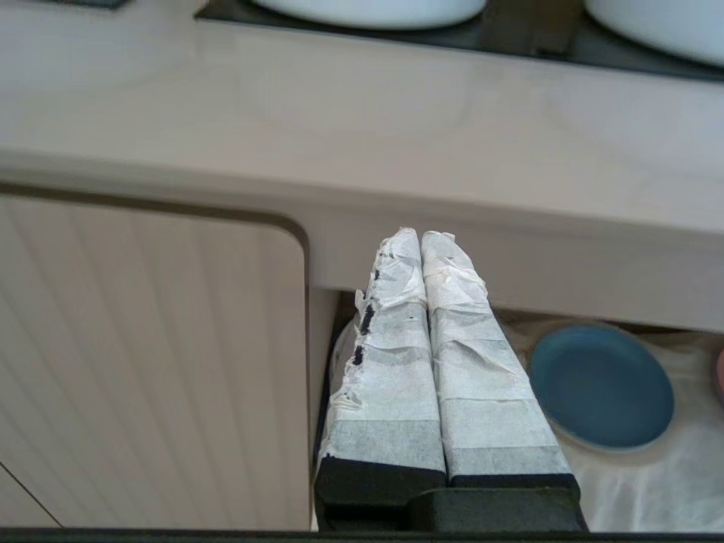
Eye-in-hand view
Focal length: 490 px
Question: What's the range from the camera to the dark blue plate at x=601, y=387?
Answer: It's about 65.6 centimetres away.

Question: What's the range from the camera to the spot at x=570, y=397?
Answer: Estimated at 64.4 centimetres.

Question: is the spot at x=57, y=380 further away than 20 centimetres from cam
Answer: yep

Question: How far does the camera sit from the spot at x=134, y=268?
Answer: Maybe 35.4 centimetres.

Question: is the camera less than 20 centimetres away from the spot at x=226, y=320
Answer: nope

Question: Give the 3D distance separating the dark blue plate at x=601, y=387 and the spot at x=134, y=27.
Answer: Straight line: 69.5 centimetres.

